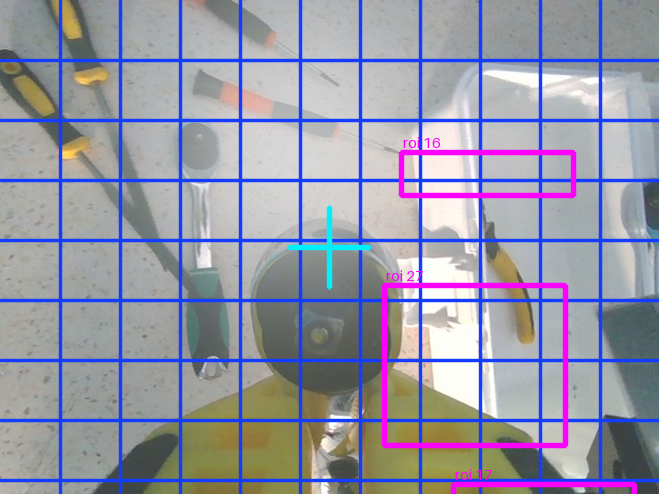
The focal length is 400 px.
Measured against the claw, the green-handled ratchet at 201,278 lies left.
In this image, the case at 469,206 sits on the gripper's right.
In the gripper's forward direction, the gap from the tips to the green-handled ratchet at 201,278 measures 5 inches.
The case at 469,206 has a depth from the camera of 9 inches.
